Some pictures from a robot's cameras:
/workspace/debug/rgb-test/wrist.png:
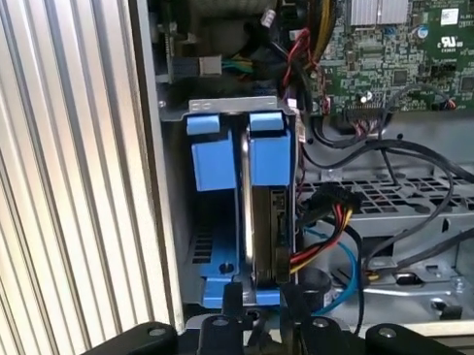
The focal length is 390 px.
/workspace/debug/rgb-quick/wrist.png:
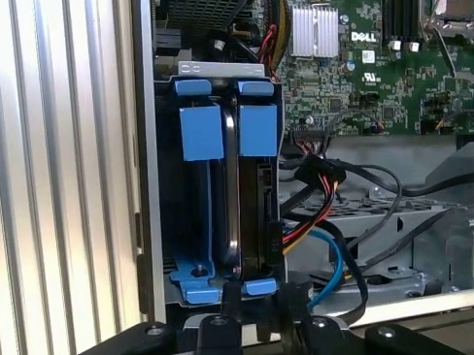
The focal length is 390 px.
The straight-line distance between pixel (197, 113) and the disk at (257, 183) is 49 mm.
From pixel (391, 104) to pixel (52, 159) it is 319 mm.
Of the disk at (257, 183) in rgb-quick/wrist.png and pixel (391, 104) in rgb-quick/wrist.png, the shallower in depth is the disk at (257, 183) in rgb-quick/wrist.png.
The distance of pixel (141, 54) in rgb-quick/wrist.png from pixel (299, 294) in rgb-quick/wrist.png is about 122 mm.
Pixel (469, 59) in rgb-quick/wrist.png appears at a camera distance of 400 mm.
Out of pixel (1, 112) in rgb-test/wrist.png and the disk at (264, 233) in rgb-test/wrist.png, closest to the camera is the disk at (264, 233) in rgb-test/wrist.png.
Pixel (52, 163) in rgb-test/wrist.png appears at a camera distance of 377 mm.
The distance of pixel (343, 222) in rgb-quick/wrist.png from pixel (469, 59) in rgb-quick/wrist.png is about 254 mm.
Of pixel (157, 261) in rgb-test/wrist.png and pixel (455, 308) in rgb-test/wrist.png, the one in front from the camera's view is pixel (455, 308) in rgb-test/wrist.png.
